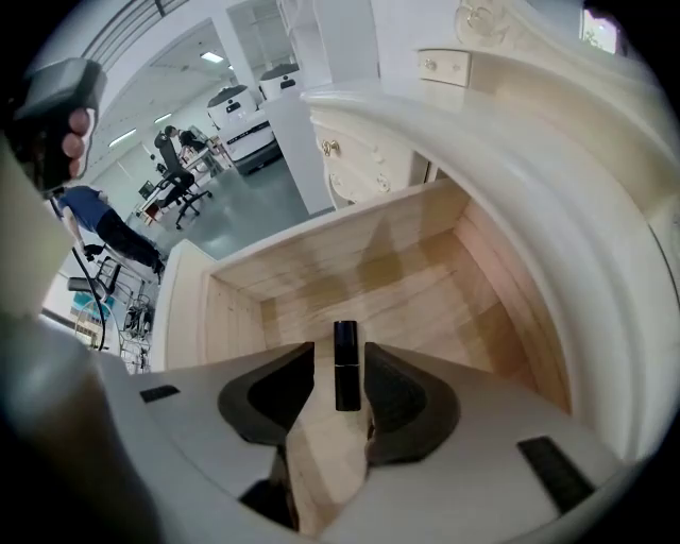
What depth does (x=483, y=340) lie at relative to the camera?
0.096 metres

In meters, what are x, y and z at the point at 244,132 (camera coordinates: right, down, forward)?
(-0.486, -0.687, 0.604)

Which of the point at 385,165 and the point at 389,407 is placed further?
the point at 385,165

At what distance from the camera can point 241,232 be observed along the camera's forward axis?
135.7cm

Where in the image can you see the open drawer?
[404,286]

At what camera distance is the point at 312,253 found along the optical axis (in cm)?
11.7

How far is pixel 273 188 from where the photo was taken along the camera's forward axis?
1.545 m

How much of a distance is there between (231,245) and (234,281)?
5.022 feet

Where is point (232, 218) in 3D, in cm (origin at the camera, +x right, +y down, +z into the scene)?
(-114.9, -51.9, 148.9)

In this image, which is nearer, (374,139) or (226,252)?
(374,139)

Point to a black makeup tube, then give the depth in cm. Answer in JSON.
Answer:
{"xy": [347, 366], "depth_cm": 9.9}

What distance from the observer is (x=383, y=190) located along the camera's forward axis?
19.4cm

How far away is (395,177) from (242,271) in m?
0.172

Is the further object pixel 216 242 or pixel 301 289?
pixel 216 242

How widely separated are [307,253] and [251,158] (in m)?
2.287

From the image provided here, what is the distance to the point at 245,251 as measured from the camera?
10.0 cm

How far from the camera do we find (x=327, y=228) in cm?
10.5

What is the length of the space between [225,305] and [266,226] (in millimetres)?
1382

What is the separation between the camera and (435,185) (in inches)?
3.90
